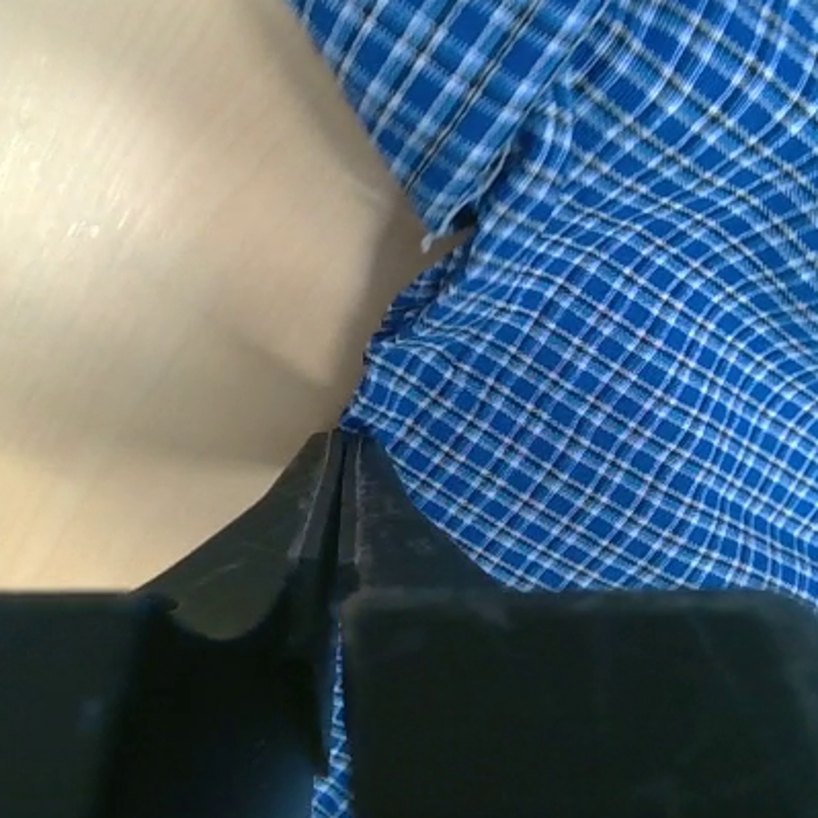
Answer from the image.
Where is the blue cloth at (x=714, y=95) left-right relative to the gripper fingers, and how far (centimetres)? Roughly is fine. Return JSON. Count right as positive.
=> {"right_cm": 6}
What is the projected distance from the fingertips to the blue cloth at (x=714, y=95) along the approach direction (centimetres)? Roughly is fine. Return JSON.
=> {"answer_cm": 3}
